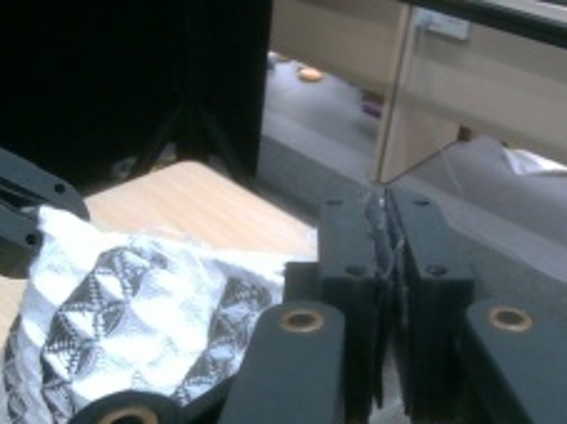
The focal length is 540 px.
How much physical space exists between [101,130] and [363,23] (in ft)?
2.87

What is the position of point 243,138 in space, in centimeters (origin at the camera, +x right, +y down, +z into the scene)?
(-11.7, -22.3, 164.3)

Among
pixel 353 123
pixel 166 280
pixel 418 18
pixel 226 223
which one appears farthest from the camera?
pixel 353 123

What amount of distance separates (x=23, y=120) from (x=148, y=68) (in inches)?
14.32

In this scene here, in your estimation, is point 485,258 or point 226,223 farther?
point 485,258

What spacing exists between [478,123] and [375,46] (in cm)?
41.4

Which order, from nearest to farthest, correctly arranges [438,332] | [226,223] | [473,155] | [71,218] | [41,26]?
[438,332] < [71,218] < [226,223] < [41,26] < [473,155]

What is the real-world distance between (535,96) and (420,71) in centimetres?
36.4

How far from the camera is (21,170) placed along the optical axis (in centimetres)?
14.9

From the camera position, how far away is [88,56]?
53.60 inches

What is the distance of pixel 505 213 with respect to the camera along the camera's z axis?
1844mm

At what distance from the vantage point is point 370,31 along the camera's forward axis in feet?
5.62

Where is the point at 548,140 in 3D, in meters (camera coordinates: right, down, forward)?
(0.757, -0.203, 1.494)

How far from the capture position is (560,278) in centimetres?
157.3

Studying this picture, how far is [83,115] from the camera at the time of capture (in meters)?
1.43

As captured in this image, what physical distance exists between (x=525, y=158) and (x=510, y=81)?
2.622ft

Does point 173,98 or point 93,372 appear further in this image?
point 173,98

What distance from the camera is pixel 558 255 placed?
5.452 feet

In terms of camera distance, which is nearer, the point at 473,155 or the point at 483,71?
the point at 483,71

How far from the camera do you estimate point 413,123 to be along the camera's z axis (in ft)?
6.13

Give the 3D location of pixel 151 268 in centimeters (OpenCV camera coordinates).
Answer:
(-2.4, 1.0, 10.2)

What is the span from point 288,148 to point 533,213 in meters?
0.92

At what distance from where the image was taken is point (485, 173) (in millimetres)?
2061
